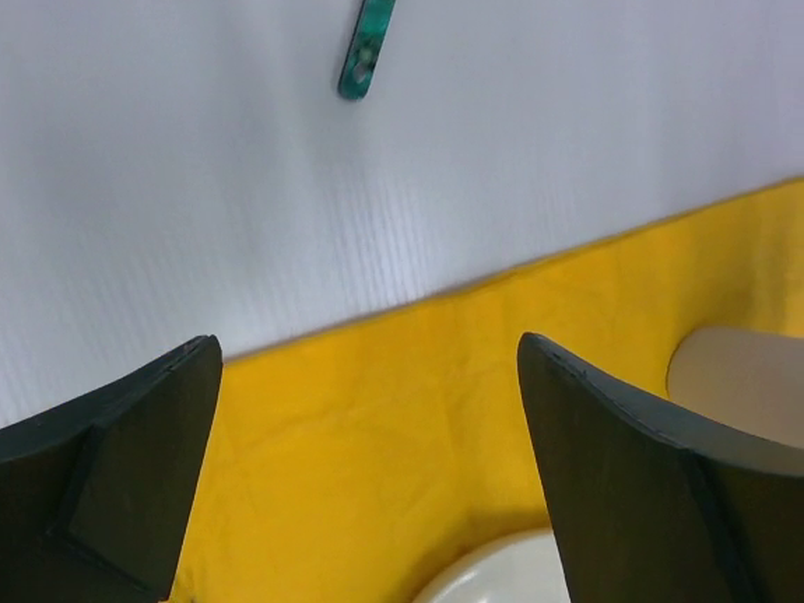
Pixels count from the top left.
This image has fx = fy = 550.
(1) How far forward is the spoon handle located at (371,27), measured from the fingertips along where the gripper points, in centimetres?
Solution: 14.8cm.
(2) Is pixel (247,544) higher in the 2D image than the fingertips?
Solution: No.
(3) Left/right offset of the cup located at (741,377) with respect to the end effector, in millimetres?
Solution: Right 202mm.
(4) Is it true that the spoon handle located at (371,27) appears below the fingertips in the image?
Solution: No.
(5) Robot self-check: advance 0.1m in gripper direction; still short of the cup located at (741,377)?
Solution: No.
